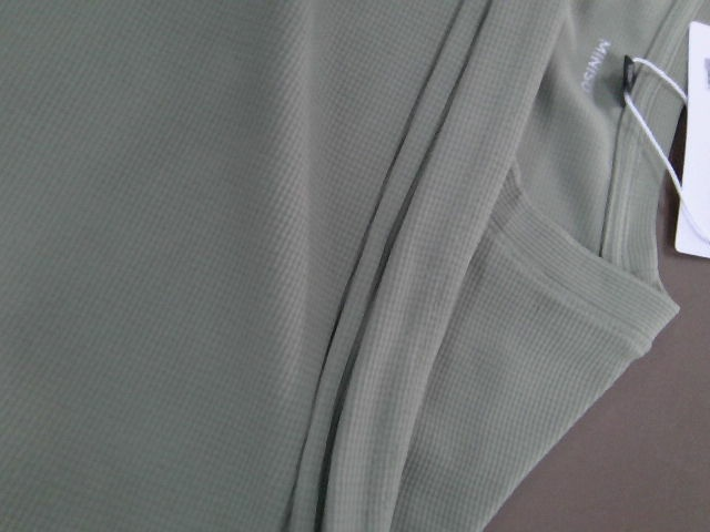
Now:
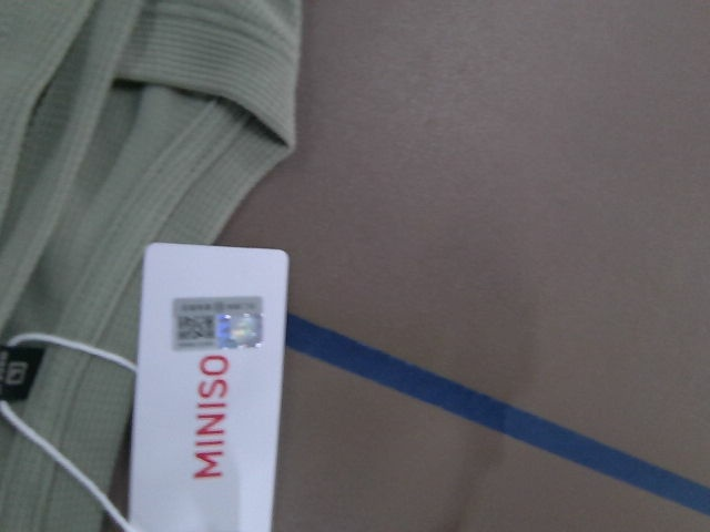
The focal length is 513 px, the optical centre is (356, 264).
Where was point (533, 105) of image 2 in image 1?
out of view
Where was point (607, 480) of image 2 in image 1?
out of view
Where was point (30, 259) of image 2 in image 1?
[651, 3]
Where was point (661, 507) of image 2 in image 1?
out of view
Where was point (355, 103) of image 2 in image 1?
out of view
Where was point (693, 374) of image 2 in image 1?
out of view
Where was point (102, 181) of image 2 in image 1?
out of view
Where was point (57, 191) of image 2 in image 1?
out of view
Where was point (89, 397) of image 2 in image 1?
[659, 111]
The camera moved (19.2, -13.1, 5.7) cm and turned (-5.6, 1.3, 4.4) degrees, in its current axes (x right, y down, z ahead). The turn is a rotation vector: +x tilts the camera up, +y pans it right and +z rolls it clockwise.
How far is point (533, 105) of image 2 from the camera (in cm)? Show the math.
In image 1: out of view, so can't triangulate
Depth by eye ≈ 18.3 cm
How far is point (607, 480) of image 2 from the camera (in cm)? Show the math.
In image 1: out of view, so can't triangulate
Depth by eye ≈ 19.5 cm
